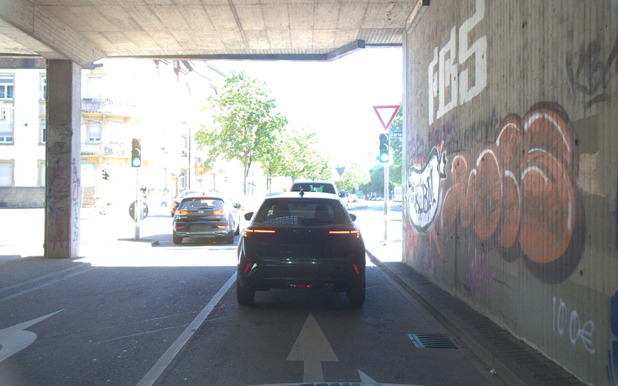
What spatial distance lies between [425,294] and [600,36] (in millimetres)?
4589

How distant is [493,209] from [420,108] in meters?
4.22

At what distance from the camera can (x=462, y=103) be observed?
24.1 ft

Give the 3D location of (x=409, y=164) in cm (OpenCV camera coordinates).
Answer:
(201, -51, 1101)

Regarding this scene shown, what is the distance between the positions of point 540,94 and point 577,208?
1224mm

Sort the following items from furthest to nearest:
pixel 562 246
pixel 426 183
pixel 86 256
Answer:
1. pixel 86 256
2. pixel 426 183
3. pixel 562 246

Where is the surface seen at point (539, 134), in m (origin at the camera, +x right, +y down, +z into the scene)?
(2.16, -0.51, 4.96)

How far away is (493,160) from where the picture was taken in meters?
6.15

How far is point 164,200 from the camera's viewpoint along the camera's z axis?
5058 cm

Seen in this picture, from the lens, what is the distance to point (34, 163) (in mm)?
42922

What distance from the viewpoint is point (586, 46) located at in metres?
4.12

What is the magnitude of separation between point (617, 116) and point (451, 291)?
4542 mm

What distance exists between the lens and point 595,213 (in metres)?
3.97

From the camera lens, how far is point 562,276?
14.8 feet

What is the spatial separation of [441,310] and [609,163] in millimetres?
3480

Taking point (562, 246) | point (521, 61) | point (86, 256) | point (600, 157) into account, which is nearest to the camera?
point (600, 157)

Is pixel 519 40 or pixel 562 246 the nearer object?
pixel 562 246

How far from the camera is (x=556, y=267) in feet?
15.1

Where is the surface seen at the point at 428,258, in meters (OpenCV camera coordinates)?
(2.05, 1.17, 9.33)

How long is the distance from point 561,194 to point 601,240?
70cm

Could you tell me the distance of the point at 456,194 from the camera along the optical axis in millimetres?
7602

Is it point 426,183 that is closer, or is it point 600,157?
point 600,157

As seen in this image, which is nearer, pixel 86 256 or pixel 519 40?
pixel 519 40
